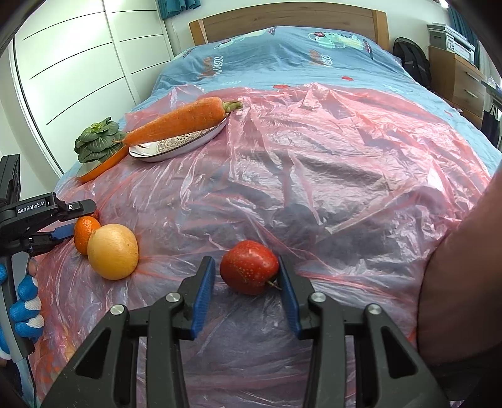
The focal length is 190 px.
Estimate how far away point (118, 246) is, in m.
0.128
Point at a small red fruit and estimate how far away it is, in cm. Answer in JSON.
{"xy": [246, 268], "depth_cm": 9.9}
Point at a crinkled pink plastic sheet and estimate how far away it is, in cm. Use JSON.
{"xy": [353, 183], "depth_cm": 13.3}
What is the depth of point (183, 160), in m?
0.225
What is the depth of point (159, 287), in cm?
12.2
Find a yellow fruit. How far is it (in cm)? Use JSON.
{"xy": [112, 247], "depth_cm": 12.5}
